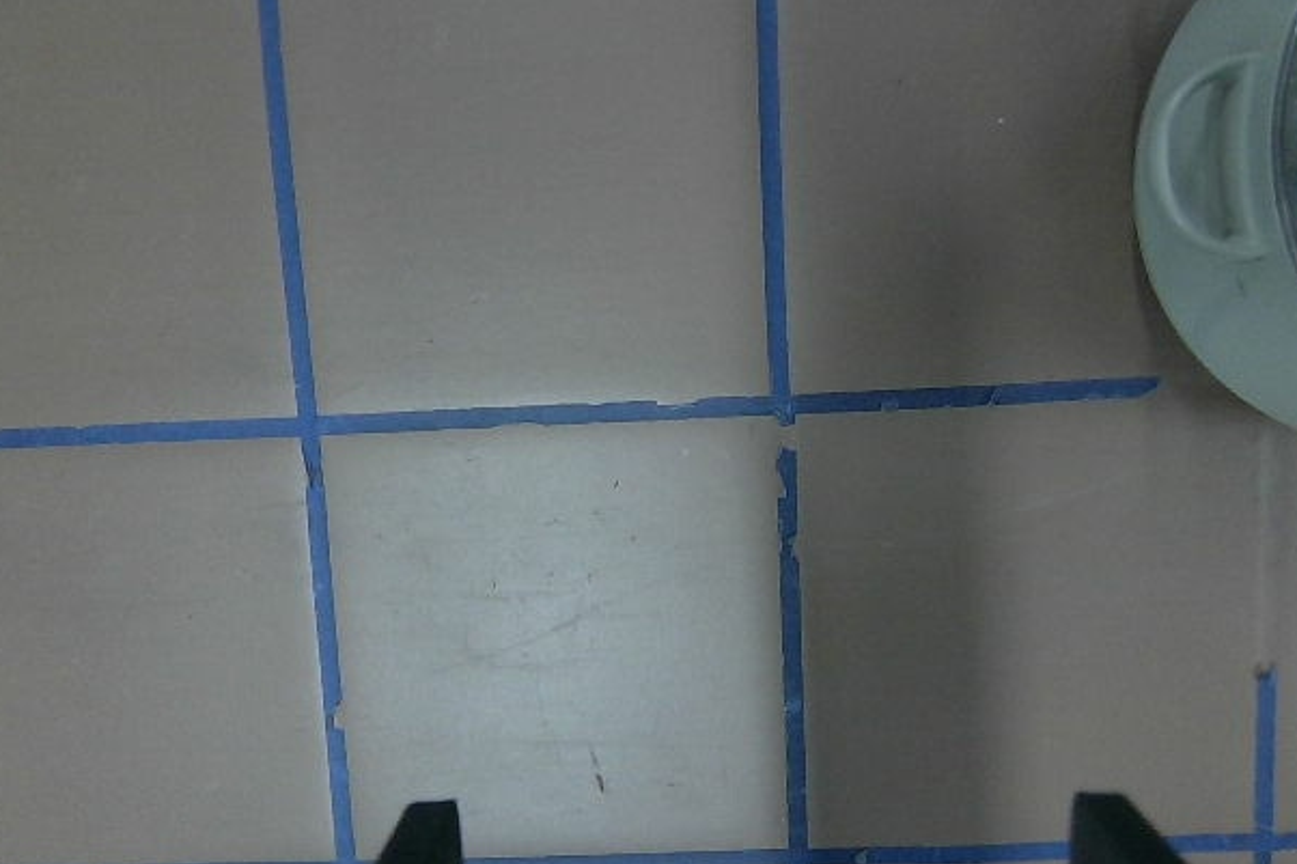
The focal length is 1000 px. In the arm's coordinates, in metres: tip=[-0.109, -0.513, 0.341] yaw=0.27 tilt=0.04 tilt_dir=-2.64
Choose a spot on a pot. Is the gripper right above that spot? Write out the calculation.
Pot: at (1235, 268)
Going straight down, the gripper lands at: (729, 498)
Offset right in the picture ≈ 0.202 m
Offset up in the picture ≈ 0.106 m
Picture right, in the arm's axes = (cos(yaw), sin(yaw)) = (cos(0.27), sin(0.27)) = (0.964, 0.267)
Picture up, in the arm's axes = (-sin(yaw), cos(yaw)) = (-0.267, 0.964)
Move = offset right * picture right + offset up * picture up = 0.202 * (0.964, 0.267) + 0.106 * (-0.267, 0.964) = (0.166, 0.156) m
Target = tip + move = (-0.109, -0.513) + (0.166, 0.156) = (0.057, -0.357) m
Length of the move = sqrt(0.166^2 + 0.156^2) = 0.228 m
Lined up (within 0.02 m)? 0.228 >= 0.02, so no
